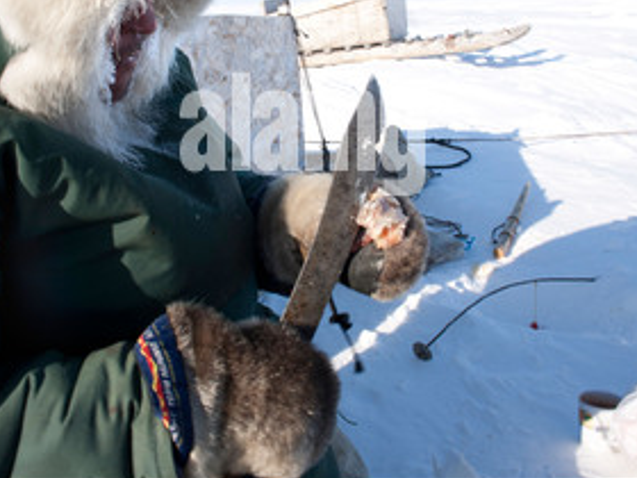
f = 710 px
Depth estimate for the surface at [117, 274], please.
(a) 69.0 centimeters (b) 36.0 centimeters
a
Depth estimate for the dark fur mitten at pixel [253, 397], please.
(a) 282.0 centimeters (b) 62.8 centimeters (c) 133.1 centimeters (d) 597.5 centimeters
b
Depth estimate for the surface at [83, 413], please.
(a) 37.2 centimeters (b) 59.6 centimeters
b
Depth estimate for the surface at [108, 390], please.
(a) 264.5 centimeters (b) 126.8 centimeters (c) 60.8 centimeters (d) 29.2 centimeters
c
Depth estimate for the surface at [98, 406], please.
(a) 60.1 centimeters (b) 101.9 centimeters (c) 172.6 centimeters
a
